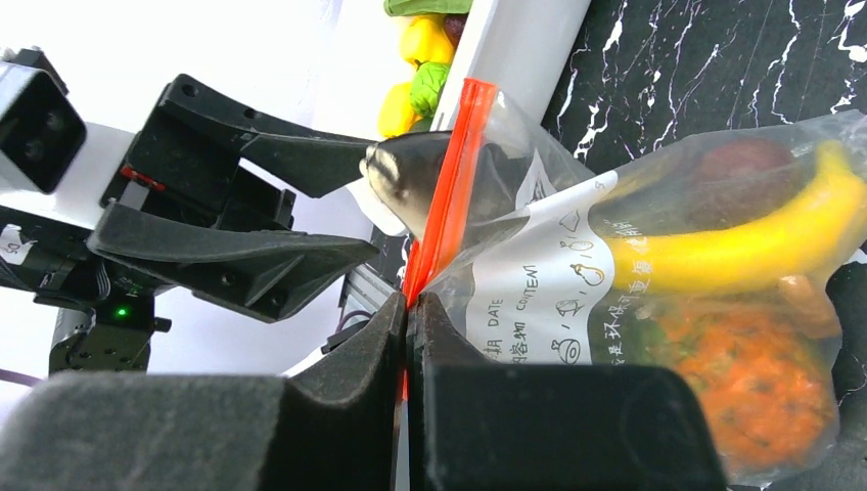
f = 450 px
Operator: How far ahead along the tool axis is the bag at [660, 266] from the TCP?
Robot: 1.8 inches more.
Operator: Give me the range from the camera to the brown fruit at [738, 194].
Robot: Maybe 9.7 inches.
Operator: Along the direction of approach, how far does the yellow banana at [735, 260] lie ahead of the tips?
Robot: 2.4 inches forward.
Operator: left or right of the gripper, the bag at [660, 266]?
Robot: Pretty sure it's right.
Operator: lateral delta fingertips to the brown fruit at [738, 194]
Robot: Something like 7.1 inches right.
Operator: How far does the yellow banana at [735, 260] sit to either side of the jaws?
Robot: Probably 6.7 inches right.
